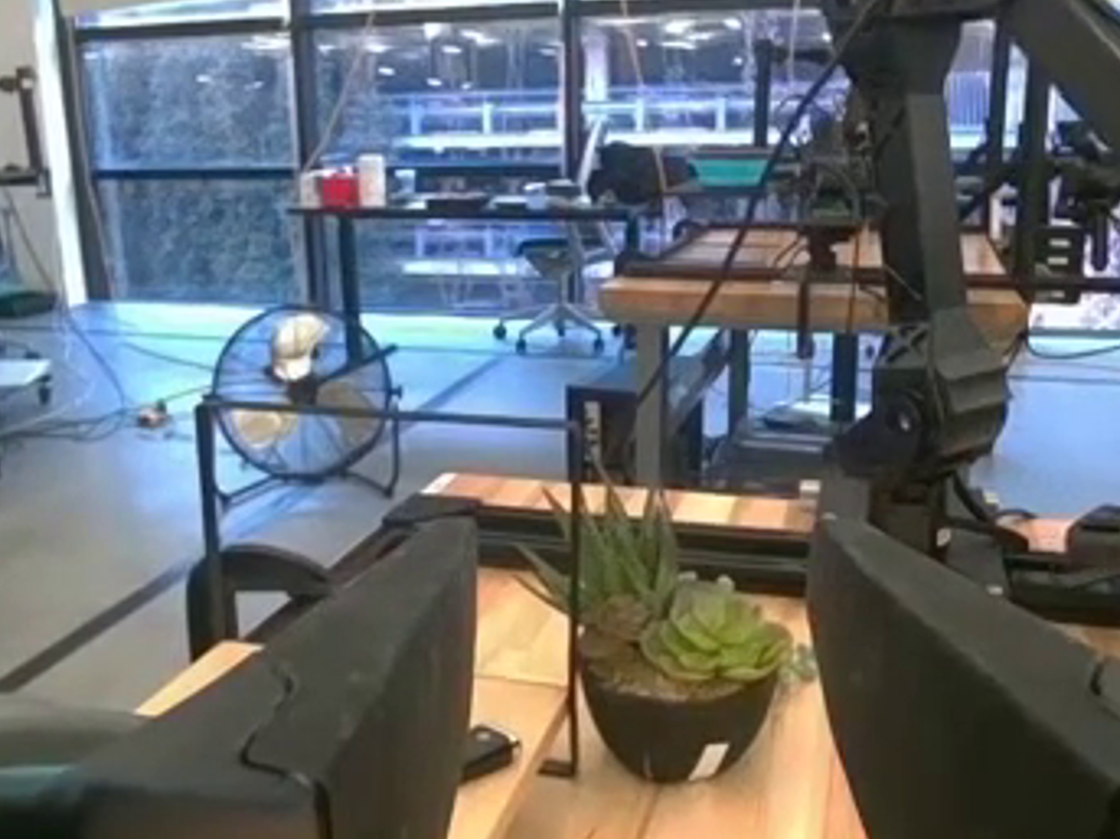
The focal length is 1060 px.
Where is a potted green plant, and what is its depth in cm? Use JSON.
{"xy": [684, 651], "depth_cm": 50.8}
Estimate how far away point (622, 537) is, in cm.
53.9
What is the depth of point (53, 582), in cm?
271.3
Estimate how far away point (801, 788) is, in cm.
51.0
